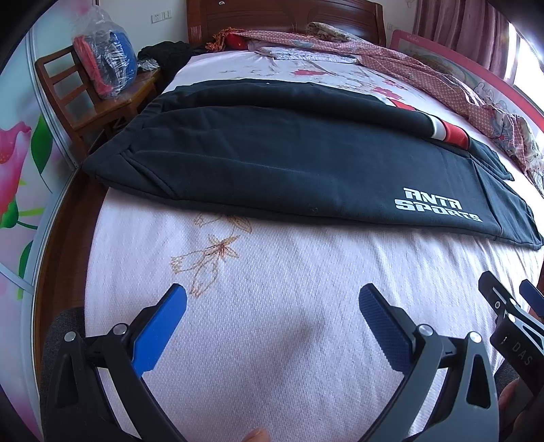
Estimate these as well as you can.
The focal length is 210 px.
<question>Estimate the distance between the camera and the surface at x=130, y=172.</question>
<answer>about 13.2 centimetres</answer>
<question>Does the surface at x=130, y=96 appear closer to the camera than the surface at x=308, y=225 in this picture? (Y/N)</question>
<answer>N</answer>
<question>Give me the depth of the surface at x=174, y=145.</question>
<answer>about 15.2 centimetres</answer>
<question>Please compare the surface at x=286, y=145 and the surface at x=196, y=286 and say which is nearer to the camera.</question>
<answer>the surface at x=196, y=286</answer>
<question>Say the depth of the surface at x=351, y=328.</question>
<answer>about 9.1 centimetres</answer>
